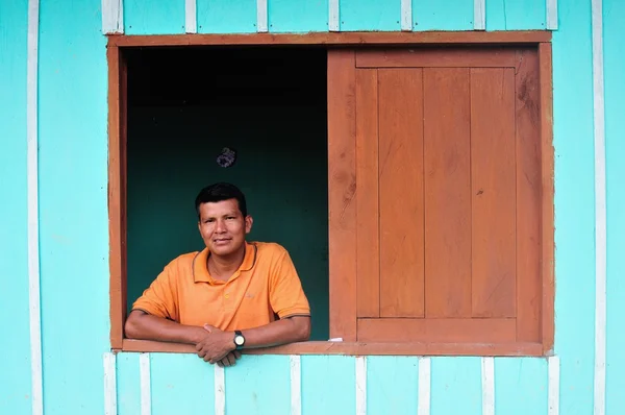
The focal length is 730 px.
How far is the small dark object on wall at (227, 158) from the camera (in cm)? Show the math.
Endpoints: (226, 147), (226, 167)
Actual size ≈ 16.9 cm
Apparent size = 167 − 147 = 20 px
Depth = focal length × actual size / apparent size = 730 × 16.9 / 20 = 616.8 cm
